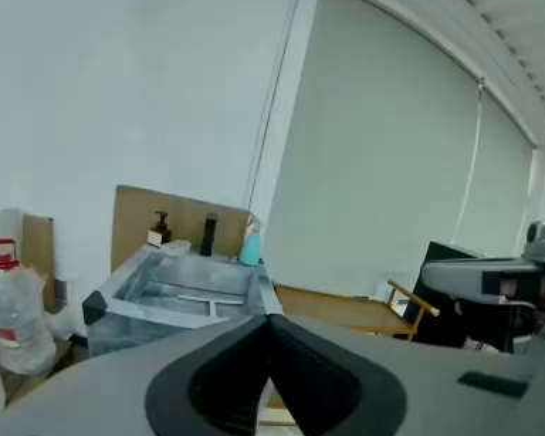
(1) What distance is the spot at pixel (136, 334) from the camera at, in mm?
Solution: 398 mm
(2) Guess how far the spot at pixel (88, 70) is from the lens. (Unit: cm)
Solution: 67.4 cm
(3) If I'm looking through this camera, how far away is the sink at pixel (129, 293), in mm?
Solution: 554 mm
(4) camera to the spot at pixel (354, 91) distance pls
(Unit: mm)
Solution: 1111 mm
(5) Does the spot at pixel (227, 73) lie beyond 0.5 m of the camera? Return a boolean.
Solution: true
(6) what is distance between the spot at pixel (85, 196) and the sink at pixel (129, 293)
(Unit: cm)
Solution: 58.8 cm
